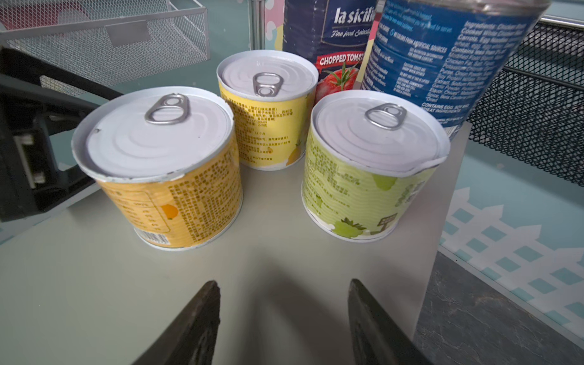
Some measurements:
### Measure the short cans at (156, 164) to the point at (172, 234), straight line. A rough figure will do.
They're about 4 cm apart.

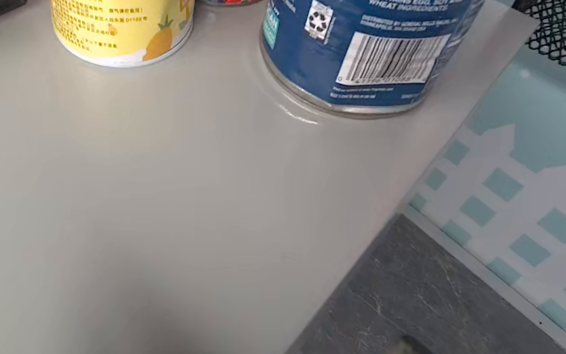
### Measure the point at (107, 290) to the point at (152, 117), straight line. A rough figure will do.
They're about 7 cm apart.

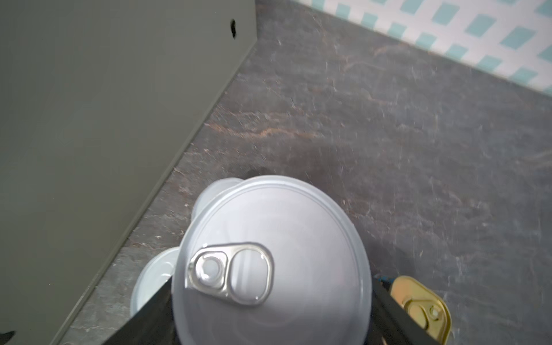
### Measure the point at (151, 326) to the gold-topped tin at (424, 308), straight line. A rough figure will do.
They're about 23 cm apart.

